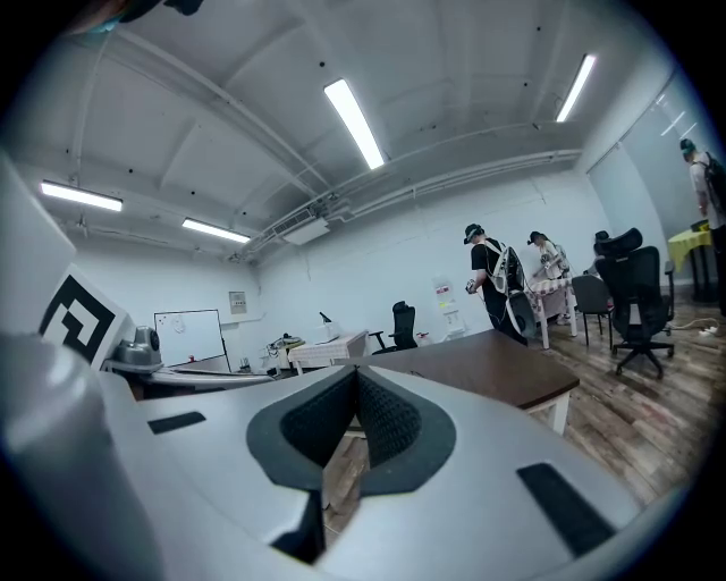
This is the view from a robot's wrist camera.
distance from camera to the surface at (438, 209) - 109 in.
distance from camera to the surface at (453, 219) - 105 in.
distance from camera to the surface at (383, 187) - 115 in.
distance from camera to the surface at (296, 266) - 150 in.
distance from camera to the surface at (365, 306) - 123 in.
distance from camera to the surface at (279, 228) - 117 in.
